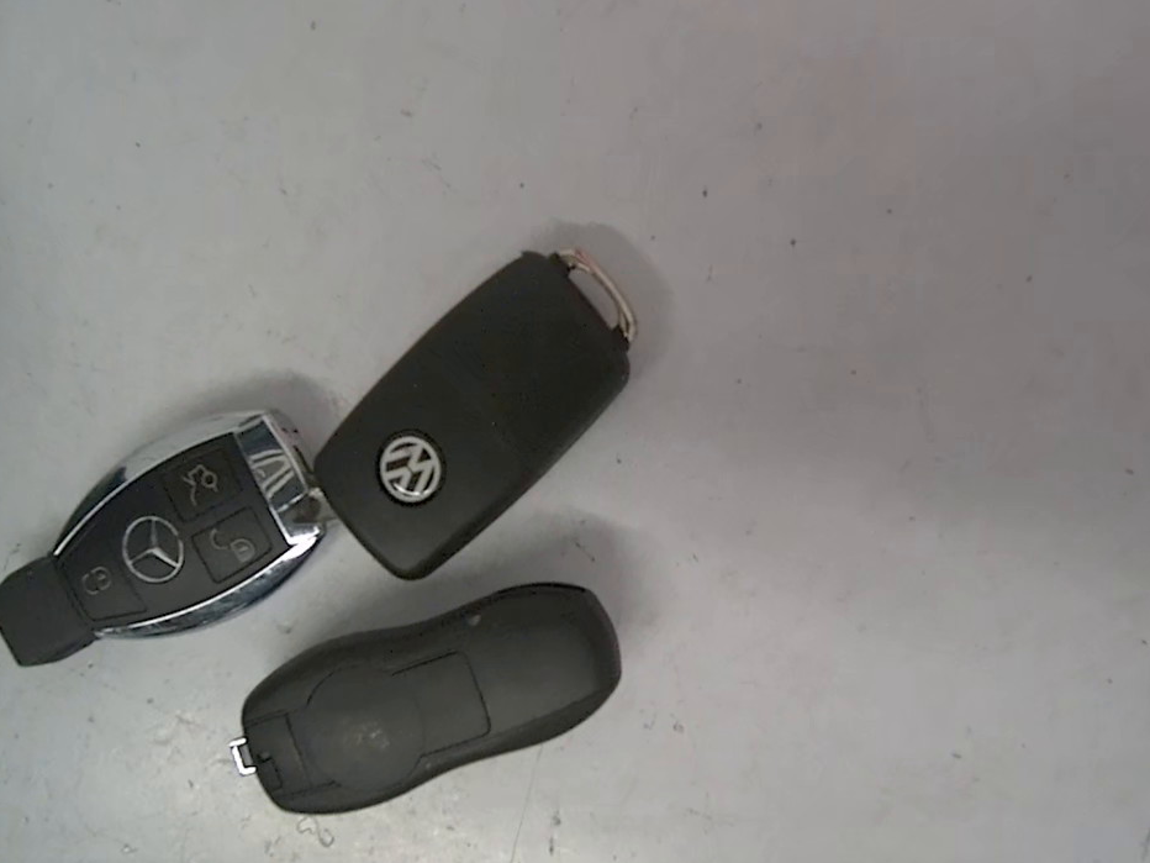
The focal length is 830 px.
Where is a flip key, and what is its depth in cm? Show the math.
Position in the image: (480, 429)
Endpoints: (351, 533), (591, 300)
Apparent size = sqrt((591 - 351)^2 + (533 - 300)^2) = 334 px
Real size: about 7.2 cm
Depth = focal length * real size / apparent size = 830 * 7.2 / 334 = 17.9 cm
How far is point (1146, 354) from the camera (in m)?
0.228
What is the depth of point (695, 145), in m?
0.216
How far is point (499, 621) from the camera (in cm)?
18.5
